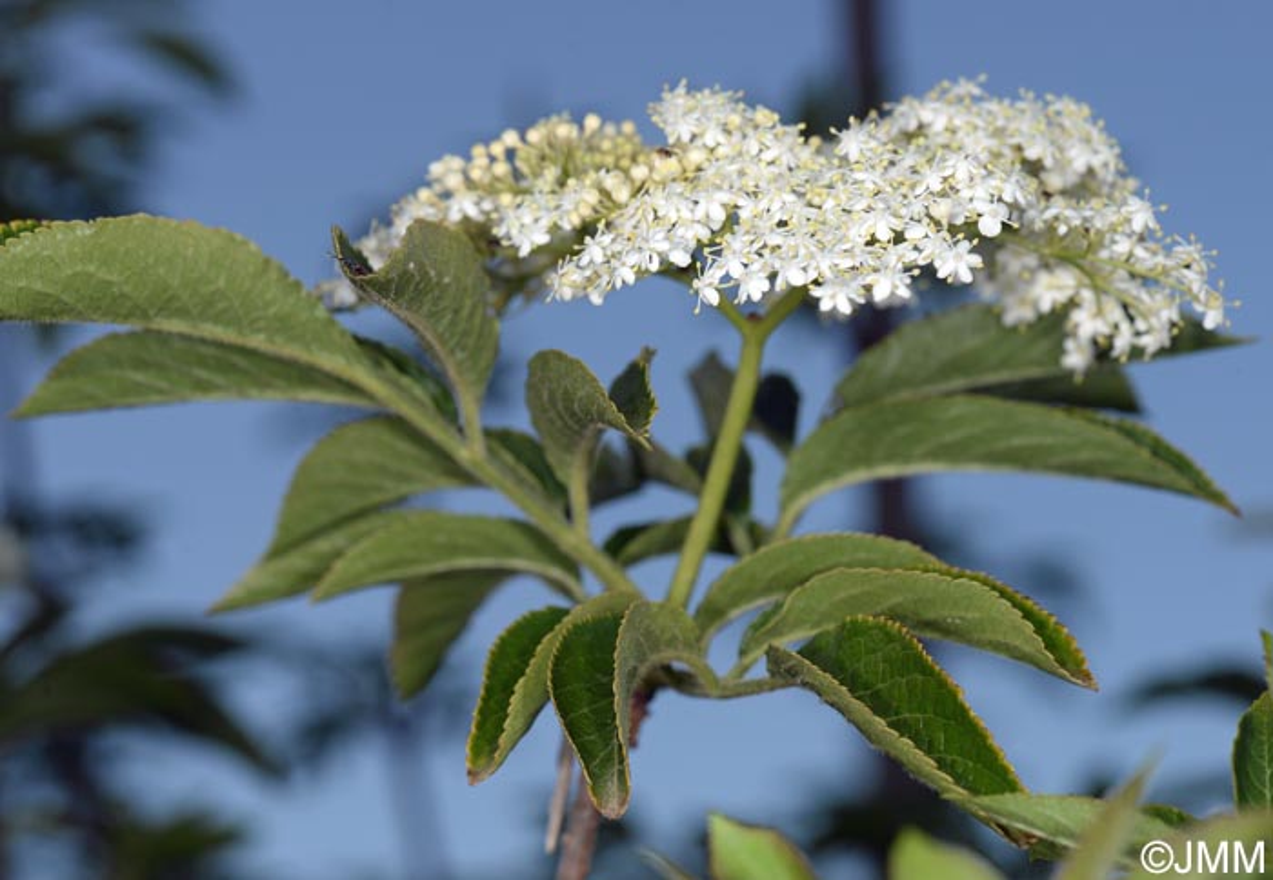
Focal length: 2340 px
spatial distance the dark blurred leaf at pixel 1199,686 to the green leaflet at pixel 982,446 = 26.1 centimetres
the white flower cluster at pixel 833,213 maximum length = 12.1 centimetres
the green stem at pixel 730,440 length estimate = 5.2 centimetres
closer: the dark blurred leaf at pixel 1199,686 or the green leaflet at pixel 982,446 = the green leaflet
